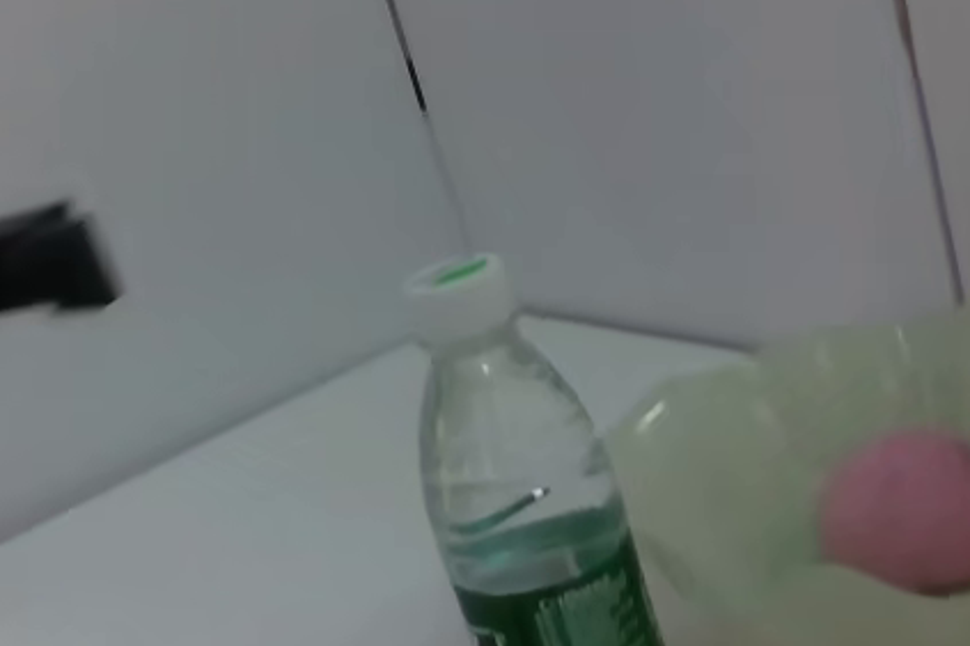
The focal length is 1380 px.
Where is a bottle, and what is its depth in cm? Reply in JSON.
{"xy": [521, 495], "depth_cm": 41.4}
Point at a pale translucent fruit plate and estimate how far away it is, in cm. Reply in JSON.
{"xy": [725, 459], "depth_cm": 58.3}
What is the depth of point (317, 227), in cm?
91.8
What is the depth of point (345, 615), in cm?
62.1
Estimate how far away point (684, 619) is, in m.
0.53
